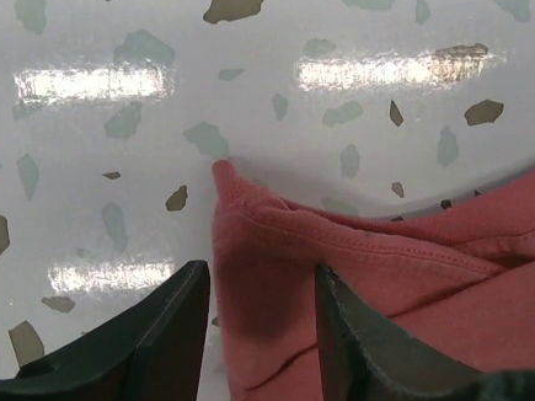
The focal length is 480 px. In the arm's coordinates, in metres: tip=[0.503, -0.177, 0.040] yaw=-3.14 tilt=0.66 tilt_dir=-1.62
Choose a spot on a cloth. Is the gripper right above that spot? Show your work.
Cloth: at (476, 276)
Where the gripper would land: (260, 264)
Gap right in the image ≈ 0.075 m
Gap up in the image ≈ -0.007 m
Image right, in the arm's axes = (cos(yaw), sin(yaw)) = (cos(-3.14), sin(-3.14)) = (-1.000, -0.002)
Image up, in the arm's axes = (-sin(yaw), cos(yaw)) = (0.002, -1.000)
Move = gap right × image right + gap up × image up = 0.075 × (-1.000, -0.002) + (-0.007) × (0.002, -1.000) = (-0.075, 0.007) m
Goal = tip + move = (0.503, -0.177) + (-0.075, 0.007) = (0.428, -0.170) m
Length of the move = √((-0.075)² + 0.007²) = 0.075 m
Lined up (within 0.02 m)? 0.075 ≥ 0.02, so no
